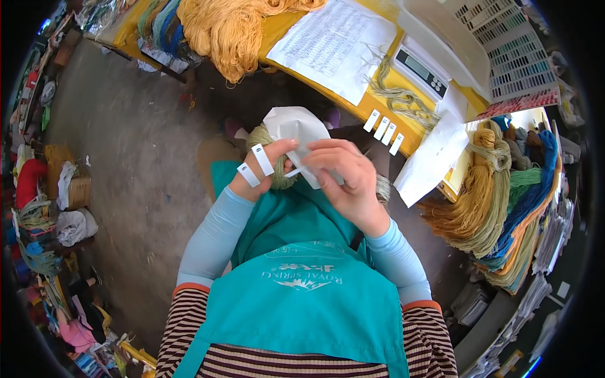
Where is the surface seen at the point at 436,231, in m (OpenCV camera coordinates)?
(0.446, 0.146, 0.485)

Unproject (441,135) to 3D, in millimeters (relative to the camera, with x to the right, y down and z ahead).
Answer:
(319, -109, 326)

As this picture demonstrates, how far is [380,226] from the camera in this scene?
26.1 cm

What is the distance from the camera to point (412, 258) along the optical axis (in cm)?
28.6

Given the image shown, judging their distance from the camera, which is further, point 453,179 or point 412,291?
point 453,179

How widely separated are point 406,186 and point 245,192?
31.7cm

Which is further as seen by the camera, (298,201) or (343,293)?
(298,201)

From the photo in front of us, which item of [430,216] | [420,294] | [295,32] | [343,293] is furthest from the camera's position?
[430,216]

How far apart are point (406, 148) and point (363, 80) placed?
161mm

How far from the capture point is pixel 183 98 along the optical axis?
0.94m

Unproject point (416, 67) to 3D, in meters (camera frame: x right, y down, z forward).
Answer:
(0.262, -0.255, 0.301)

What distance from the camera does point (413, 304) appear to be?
0.758 feet

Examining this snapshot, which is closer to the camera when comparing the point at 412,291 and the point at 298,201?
the point at 412,291

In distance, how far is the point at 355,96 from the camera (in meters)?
0.34

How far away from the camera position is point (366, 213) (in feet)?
0.80

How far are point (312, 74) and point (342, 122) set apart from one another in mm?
655

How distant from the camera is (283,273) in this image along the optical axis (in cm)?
24.2

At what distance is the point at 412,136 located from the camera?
34.4 cm

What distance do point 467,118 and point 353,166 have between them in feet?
1.41

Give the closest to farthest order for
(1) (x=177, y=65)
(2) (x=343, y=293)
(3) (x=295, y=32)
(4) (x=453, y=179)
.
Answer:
1. (2) (x=343, y=293)
2. (3) (x=295, y=32)
3. (4) (x=453, y=179)
4. (1) (x=177, y=65)

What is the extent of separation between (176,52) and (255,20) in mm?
233

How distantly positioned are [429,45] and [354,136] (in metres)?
0.35

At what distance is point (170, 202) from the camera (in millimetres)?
1023
